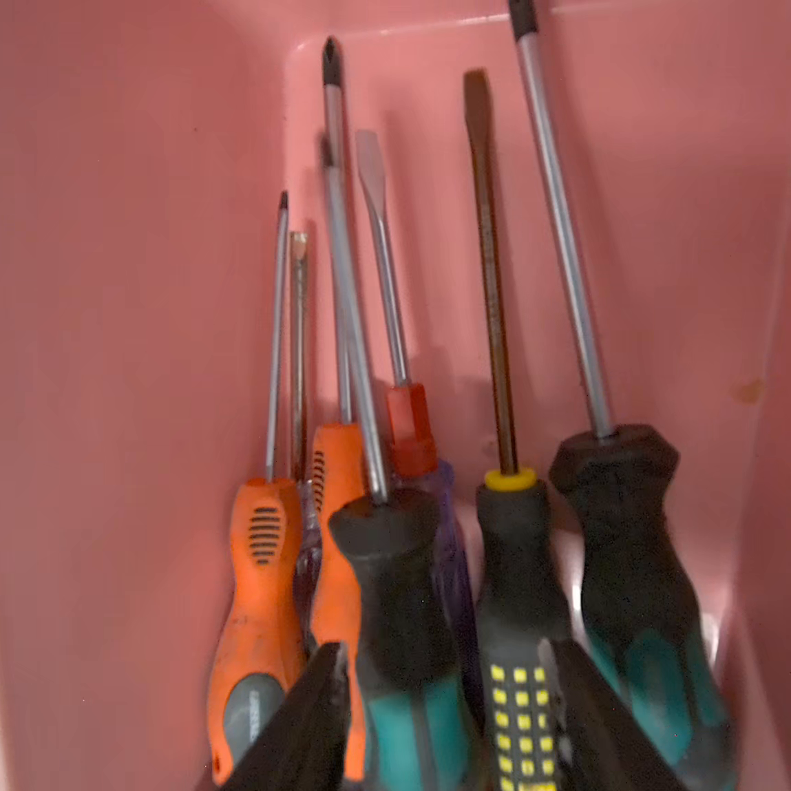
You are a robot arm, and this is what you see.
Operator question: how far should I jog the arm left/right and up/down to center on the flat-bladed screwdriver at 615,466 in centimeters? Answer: right: 3.9 centimeters / up: 3.2 centimeters
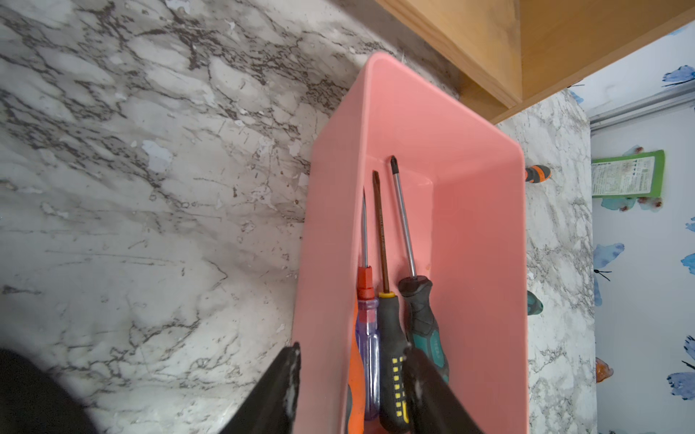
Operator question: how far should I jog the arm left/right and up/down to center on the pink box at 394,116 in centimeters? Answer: right: 2.9 centimeters / up: 7.3 centimeters
